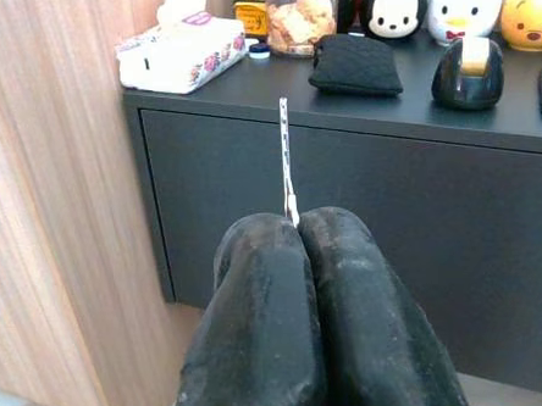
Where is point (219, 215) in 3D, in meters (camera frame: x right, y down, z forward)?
(-0.068, 0.015, 0.632)

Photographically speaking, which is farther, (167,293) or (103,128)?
(167,293)

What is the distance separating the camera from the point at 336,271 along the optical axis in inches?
2.78

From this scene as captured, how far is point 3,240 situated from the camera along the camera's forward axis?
1.809 ft

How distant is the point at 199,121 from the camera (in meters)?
0.571

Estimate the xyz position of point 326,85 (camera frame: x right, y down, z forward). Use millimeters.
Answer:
(61, -132, 560)

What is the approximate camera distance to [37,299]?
1.939 ft

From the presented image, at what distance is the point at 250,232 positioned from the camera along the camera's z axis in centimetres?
8.0

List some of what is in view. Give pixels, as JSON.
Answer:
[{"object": "thin metal key", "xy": [286, 160]}]

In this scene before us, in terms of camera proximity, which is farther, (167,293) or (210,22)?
(167,293)

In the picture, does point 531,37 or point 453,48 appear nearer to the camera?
point 453,48

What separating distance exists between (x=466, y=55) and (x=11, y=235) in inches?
20.37

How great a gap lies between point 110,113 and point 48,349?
12.81 inches

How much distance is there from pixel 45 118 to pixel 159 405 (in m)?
0.514

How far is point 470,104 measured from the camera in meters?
0.507

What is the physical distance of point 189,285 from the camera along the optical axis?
723 mm

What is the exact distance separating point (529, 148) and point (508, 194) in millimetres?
50

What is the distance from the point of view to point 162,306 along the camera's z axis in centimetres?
75.8
